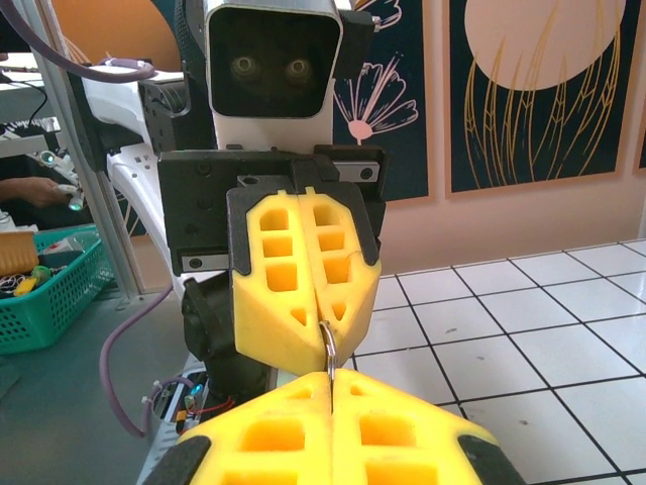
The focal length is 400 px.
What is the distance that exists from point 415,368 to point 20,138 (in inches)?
31.07

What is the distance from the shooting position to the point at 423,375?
46.5 cm

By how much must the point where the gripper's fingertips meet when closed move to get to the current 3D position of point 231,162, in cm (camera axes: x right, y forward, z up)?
(-3.8, 6.4, 6.8)

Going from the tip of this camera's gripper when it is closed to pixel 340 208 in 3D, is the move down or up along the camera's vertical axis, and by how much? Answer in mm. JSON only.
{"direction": "up", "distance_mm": 48}

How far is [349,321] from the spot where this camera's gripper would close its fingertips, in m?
0.032

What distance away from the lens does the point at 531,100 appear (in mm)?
681

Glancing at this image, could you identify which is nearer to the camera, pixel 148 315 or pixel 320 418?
pixel 320 418

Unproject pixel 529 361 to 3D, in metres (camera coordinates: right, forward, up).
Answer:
(0.242, 0.463, -0.134)

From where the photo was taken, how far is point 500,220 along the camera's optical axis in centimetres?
75.2

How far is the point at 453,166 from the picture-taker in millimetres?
716

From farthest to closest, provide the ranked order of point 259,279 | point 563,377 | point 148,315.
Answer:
point 148,315, point 563,377, point 259,279

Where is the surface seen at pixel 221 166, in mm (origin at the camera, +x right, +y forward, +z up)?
(-40, 156, 32)

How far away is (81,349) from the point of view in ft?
1.994

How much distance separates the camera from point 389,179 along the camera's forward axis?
0.720 meters

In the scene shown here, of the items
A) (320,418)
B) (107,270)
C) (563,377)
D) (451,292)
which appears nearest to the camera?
(320,418)

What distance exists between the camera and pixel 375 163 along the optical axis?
0.608ft

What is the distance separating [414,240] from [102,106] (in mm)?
550

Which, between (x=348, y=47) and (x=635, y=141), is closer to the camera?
(x=348, y=47)

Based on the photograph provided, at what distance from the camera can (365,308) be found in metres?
0.132

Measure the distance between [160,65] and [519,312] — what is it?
2.200 feet

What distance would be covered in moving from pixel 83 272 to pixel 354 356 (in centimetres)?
51.2

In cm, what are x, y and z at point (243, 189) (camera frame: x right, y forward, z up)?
(-2.9, 14.5, 2.1)

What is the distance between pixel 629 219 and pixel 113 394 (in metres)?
0.902

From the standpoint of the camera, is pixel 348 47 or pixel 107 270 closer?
pixel 348 47

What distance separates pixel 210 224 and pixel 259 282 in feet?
0.197

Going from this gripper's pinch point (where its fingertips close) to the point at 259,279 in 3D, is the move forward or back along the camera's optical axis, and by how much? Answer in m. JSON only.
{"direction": "forward", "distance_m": 0.032}

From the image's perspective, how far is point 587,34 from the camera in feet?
2.125
